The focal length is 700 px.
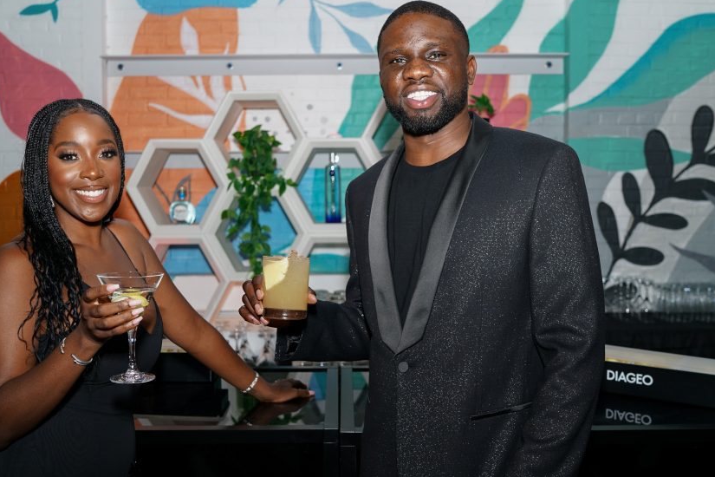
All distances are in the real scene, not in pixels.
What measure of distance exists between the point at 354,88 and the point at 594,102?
1576 millimetres

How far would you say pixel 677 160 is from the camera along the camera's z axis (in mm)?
4657

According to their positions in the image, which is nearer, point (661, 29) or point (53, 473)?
point (53, 473)

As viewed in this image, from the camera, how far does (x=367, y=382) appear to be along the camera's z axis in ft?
6.86

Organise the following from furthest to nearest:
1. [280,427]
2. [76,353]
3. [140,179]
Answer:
1. [140,179]
2. [280,427]
3. [76,353]

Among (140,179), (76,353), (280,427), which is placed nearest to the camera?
(76,353)

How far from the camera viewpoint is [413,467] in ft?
4.60

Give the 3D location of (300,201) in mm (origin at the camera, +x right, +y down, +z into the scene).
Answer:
(-356, -229, 4347)

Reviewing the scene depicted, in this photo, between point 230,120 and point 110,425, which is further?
point 230,120

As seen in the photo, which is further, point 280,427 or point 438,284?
point 280,427

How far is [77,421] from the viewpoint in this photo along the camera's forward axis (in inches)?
61.5

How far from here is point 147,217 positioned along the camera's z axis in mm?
4284

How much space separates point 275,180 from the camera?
4.22 metres

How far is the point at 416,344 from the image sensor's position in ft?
4.64

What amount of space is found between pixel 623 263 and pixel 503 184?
359 centimetres

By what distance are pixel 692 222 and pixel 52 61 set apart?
435cm

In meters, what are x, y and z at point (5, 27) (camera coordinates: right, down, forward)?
(-2.33, -1.40, 4.61)

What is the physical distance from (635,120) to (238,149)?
263cm

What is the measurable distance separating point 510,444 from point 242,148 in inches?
130

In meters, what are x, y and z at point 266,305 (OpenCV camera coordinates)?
(-0.21, 0.15, 1.57)

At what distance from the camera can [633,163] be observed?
465cm

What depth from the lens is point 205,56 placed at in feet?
15.2

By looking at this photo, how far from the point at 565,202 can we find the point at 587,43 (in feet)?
12.0
